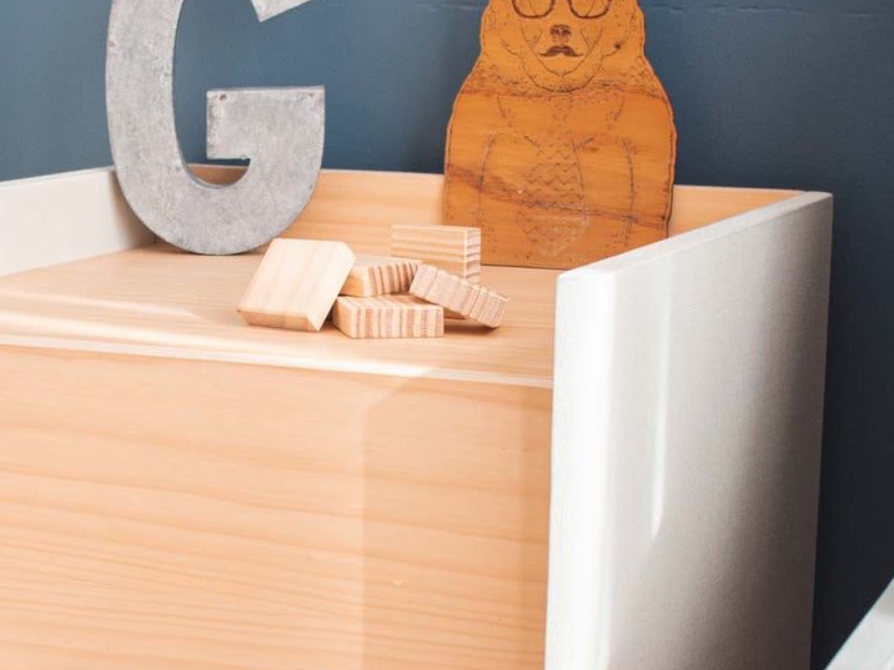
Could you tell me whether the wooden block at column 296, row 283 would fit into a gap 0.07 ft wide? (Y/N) N
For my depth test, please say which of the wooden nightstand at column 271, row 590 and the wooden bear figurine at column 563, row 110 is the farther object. The wooden bear figurine is further away.
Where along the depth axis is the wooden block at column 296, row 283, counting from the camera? The wooden block at column 296, row 283 sits about 4.7 ft away.
